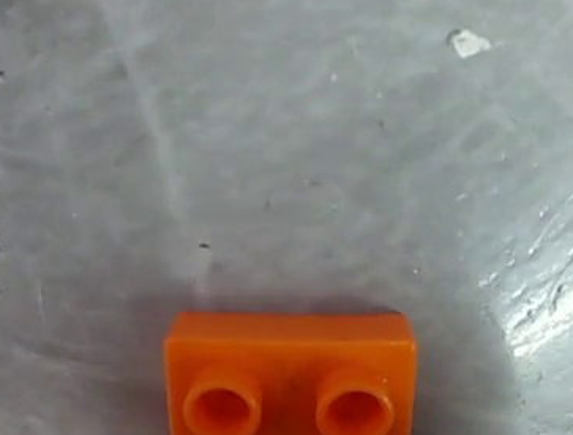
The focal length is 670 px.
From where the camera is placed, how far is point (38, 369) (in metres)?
0.094

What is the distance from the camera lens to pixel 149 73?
0.083 meters

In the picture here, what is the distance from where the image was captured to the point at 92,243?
0.292ft

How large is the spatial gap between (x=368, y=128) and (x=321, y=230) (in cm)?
1.5

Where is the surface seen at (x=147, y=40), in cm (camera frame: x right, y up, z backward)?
(-1.8, 2.3, -8.2)

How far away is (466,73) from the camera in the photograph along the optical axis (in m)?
0.082

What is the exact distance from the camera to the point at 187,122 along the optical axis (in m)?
0.085

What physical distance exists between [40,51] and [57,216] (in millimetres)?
23

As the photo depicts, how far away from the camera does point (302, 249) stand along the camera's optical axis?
3.46 inches

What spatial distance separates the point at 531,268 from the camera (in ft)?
0.285

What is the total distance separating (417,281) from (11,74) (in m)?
0.062

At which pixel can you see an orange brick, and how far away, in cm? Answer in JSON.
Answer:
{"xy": [291, 377], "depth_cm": 7.9}

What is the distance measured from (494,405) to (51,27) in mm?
83

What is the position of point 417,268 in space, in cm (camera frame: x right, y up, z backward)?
(1.7, -0.7, -8.8)

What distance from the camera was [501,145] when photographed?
83 mm
